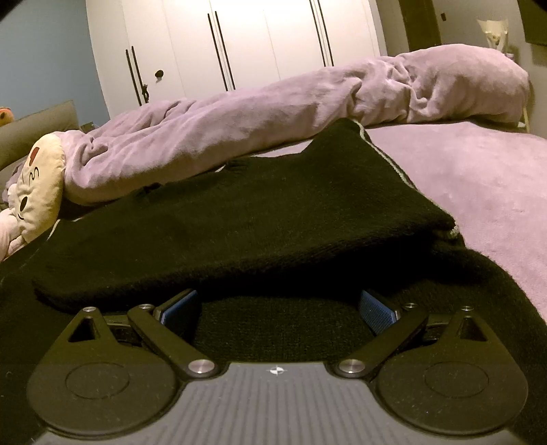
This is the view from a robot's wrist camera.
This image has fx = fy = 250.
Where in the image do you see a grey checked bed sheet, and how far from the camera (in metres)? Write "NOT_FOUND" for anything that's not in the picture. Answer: NOT_FOUND
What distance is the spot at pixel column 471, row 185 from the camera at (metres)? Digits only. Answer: 0.195
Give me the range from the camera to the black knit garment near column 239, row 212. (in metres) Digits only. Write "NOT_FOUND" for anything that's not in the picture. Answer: 0.238
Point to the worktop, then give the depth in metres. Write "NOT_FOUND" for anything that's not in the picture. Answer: NOT_FOUND
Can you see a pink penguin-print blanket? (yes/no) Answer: No.
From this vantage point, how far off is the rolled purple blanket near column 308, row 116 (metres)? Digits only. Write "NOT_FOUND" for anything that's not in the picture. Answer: 0.430
